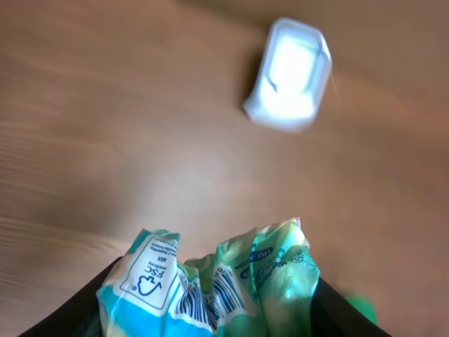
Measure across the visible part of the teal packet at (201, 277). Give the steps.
Actual size ≈ 5.3 cm
Opposite edges: (106, 278), (318, 277)
Size in pixels = √((318 − 106)² + (278 − 277)²) = 212 px
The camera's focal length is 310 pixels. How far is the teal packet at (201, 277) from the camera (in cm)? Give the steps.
Depth = focal length × actual size ÷ size in pixels = 310 × 5.3 ÷ 212 = 7.8 cm
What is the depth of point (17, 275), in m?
0.39
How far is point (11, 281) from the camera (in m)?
0.38
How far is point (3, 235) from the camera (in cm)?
38.5
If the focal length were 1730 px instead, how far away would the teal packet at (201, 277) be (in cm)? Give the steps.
Depth = focal length × actual size ÷ size in pixels = 1730 × 5.3 ÷ 212 = 43.2 cm
